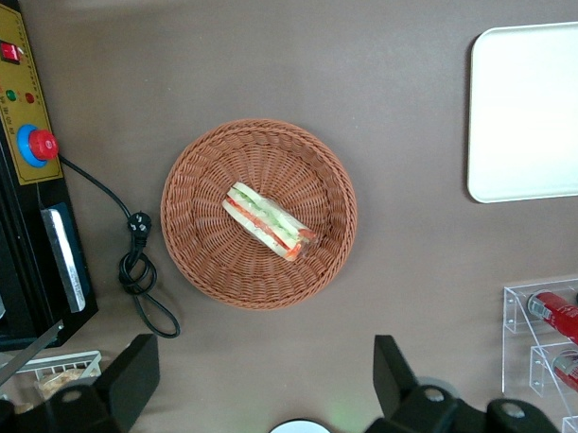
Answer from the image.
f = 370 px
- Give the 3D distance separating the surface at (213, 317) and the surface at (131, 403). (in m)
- Approx. 0.54 meters
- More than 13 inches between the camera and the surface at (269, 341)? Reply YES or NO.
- YES
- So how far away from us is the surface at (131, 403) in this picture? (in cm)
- Approx. 12 centimeters
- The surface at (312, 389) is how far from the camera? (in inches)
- Approx. 27 inches
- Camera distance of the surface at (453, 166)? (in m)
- Approx. 0.59 meters
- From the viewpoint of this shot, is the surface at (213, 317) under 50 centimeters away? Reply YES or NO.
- NO
